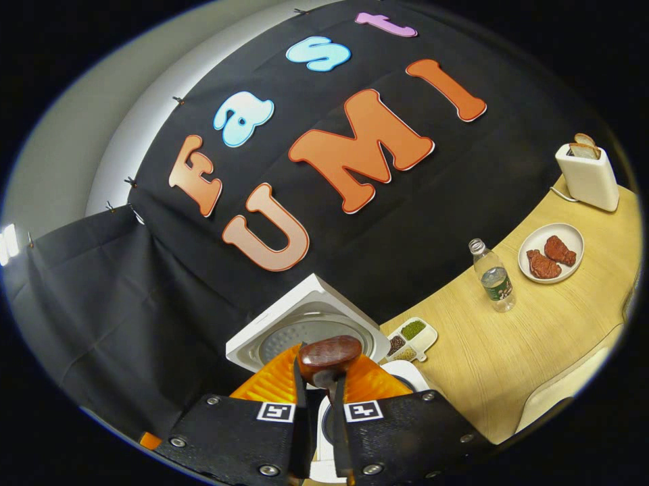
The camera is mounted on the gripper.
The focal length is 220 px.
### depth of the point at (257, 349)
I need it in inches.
11.3 in.

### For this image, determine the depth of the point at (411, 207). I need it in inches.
24.2 in.

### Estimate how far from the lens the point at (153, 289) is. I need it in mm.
679 mm.

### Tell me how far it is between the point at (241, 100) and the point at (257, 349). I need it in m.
0.859 m.

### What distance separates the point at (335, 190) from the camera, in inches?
25.4 in.

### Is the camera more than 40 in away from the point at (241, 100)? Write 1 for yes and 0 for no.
0

